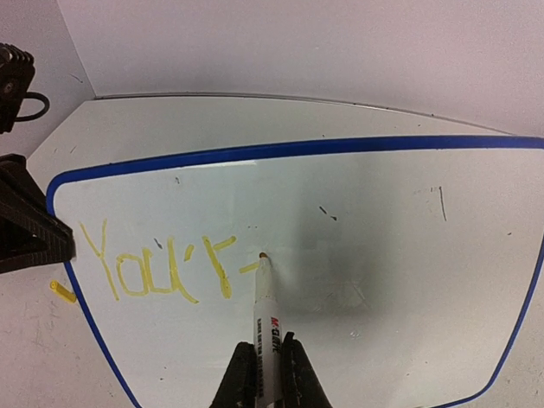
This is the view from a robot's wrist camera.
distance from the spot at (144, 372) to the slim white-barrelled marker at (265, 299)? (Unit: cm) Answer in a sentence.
The distance is about 13.7 cm.

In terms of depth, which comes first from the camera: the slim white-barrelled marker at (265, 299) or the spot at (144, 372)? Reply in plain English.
The slim white-barrelled marker at (265, 299), by the look of it.

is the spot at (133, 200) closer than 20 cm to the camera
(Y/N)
Y

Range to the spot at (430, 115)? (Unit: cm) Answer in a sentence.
That's 50.3 cm.

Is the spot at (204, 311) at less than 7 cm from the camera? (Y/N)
N

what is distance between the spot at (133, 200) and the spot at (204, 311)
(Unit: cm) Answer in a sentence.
It comes to 7.1 cm.

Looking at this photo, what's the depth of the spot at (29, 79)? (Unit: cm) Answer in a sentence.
I'd say 12.8 cm.

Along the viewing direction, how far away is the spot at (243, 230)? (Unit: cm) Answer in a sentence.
I'd estimate 13.8 cm.

